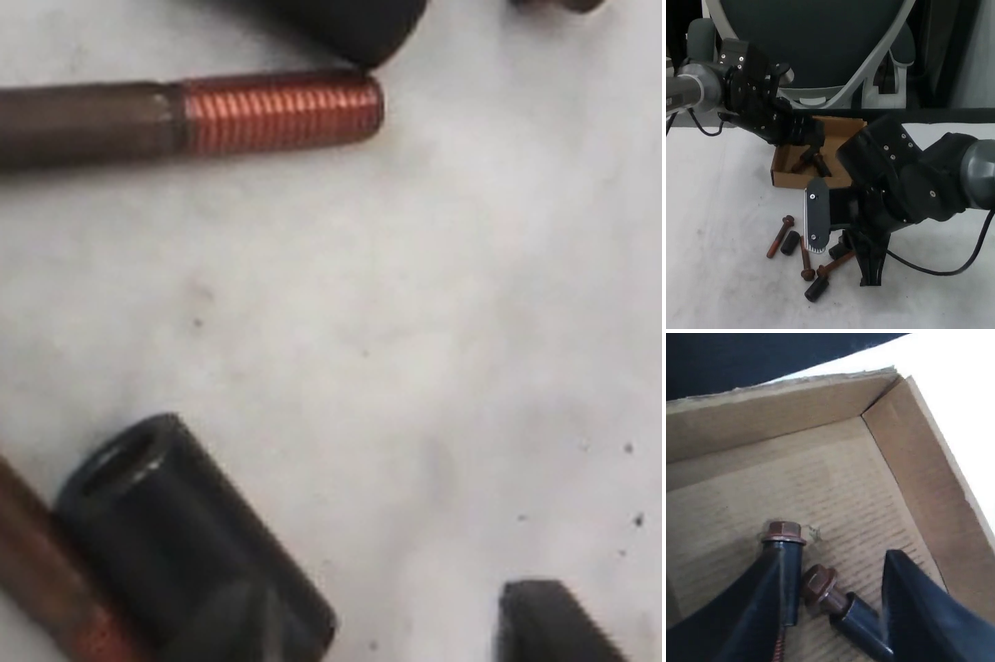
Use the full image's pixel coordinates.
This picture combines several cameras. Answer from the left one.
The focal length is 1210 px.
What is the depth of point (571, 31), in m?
0.18
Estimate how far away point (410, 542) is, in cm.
17.0
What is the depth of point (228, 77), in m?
0.15
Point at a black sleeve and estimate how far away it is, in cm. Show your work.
Position in the image: (190, 542)
Edges: (133, 619), (256, 519)
Span in the image = √((256 − 133)² + (619 − 519)²) = 159 px
Actual span ≈ 1.8 cm
Depth = focal length × actual span ÷ span in the image = 1210 × 1.8 ÷ 159 = 13.7 cm
